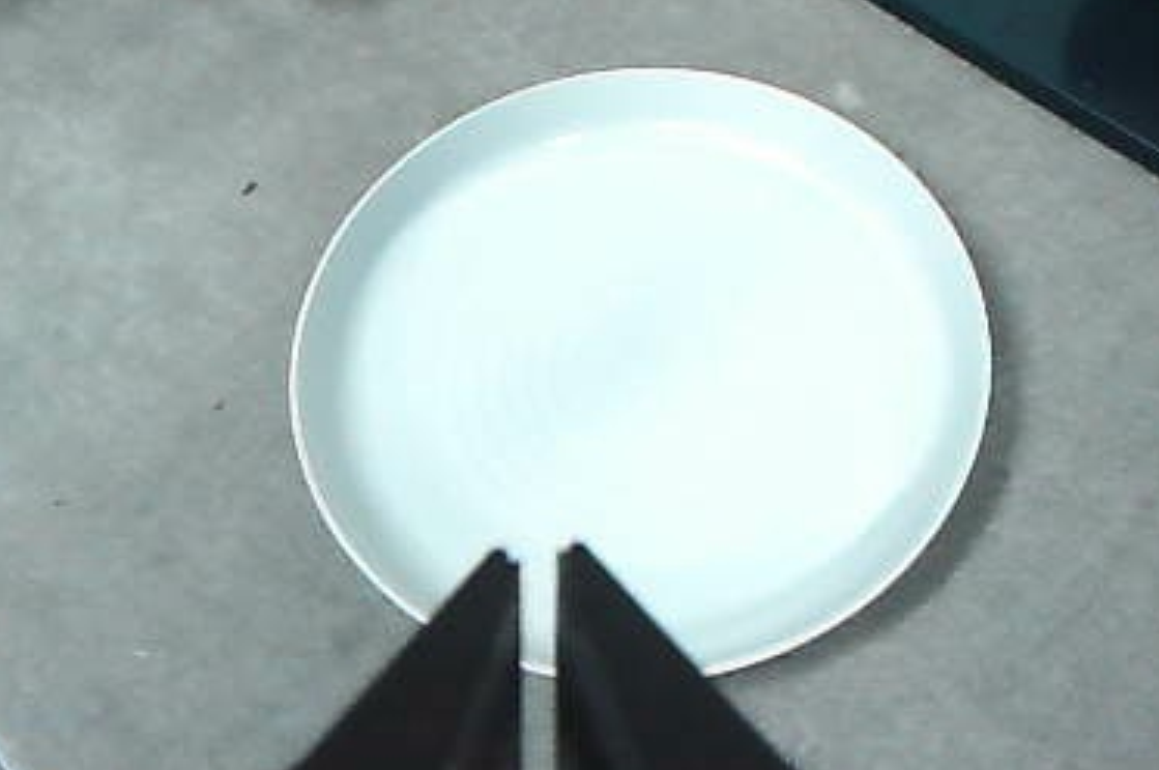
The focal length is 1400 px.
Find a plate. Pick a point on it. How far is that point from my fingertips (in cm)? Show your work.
Where the fingertips would meet: at (542, 593), depth: about 12.3 cm
Plate: at (647, 315), depth: about 39.4 cm
Ahead = object depth - fingertip depth = 39.4 - 12.3 = 27.1 cm
Right of the fingertips: about 3.2 cm
Down from the fingertips: about -1.3 cm
Straight-line distance = sqrt(ahead^2 + right^2 + down^2) = sqrt(27.1^2 + 3.2^2 + (-1.3)^2) = 27.3 cm
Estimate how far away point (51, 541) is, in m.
0.387
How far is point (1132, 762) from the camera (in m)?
0.318
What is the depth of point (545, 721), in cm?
34.1
